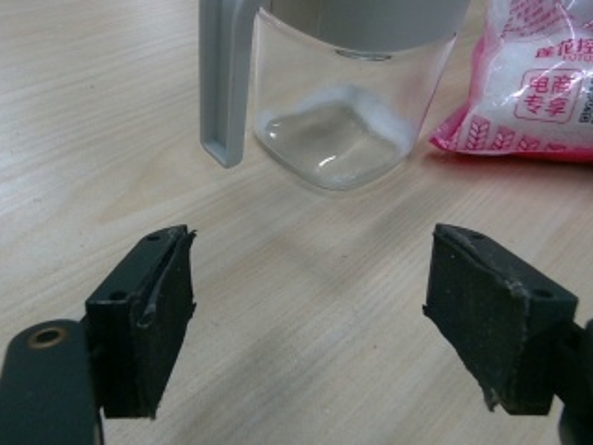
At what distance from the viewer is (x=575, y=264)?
17.4 cm

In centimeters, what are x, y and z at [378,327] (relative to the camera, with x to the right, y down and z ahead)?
(2.9, 3.7, 14.3)

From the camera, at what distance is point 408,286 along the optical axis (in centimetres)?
15.7

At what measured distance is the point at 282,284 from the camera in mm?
151

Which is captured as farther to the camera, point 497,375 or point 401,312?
point 401,312

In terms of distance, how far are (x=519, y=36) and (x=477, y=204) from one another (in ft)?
0.349

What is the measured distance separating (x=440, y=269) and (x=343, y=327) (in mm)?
57

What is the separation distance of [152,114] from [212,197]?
76 mm

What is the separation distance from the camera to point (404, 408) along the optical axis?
0.125 meters

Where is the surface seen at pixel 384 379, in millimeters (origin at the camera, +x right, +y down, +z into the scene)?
(28, 51, 131)

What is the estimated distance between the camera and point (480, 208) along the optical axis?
192mm

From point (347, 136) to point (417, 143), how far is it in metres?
0.069

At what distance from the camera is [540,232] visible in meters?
0.184

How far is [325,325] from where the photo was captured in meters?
0.142

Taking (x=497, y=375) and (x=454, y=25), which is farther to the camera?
(x=454, y=25)

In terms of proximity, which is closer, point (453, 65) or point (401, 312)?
point (401, 312)

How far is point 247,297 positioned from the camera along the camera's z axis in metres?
0.146
